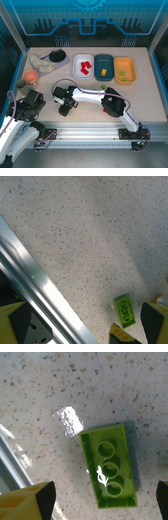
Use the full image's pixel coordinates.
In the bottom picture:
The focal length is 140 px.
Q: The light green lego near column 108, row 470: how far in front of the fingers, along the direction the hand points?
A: 15 mm
